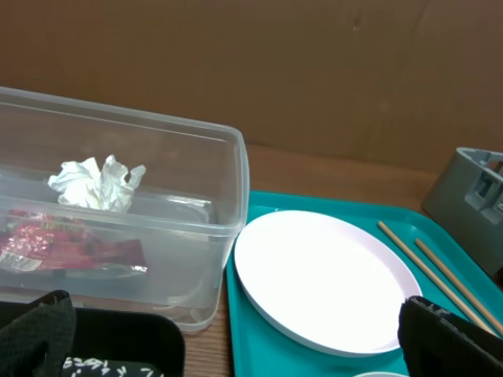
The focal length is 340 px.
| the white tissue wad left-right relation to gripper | left |
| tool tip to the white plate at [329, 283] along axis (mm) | 193 |
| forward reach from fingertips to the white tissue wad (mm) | 224 |
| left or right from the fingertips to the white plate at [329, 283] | right |
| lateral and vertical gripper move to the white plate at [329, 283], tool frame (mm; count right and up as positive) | 90, -160 |
